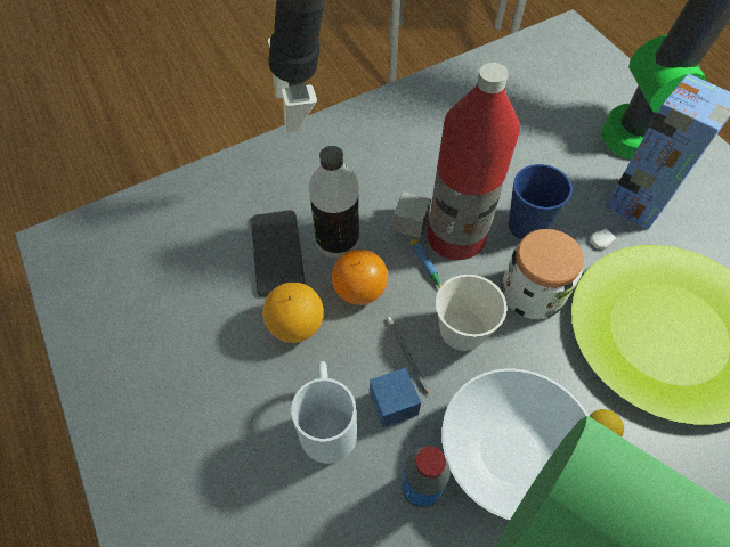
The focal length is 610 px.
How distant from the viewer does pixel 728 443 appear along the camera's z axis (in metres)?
0.776

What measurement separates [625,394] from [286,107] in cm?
55.4

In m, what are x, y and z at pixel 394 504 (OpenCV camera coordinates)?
(0.034, 0.277, 0.735)

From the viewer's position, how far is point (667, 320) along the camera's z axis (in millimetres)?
855

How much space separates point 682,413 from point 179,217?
0.750m

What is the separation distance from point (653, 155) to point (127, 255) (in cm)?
76.0

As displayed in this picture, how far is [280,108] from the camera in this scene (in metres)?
2.209

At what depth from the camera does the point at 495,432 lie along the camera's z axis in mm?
776

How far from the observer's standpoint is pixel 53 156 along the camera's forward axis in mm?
2101

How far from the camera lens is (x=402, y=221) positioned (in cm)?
90.6

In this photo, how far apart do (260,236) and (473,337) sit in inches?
14.08

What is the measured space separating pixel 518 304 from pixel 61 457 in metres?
1.328

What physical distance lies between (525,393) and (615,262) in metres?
0.250

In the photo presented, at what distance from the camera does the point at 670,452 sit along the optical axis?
2.524 ft

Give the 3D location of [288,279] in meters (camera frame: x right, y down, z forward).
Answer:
(-0.113, 0.009, 0.882)

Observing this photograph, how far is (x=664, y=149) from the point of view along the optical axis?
82.0cm

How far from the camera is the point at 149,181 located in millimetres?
986

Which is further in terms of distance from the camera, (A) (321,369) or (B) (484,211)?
(B) (484,211)

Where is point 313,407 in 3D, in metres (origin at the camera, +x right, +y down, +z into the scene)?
(-0.067, 0.170, 0.773)
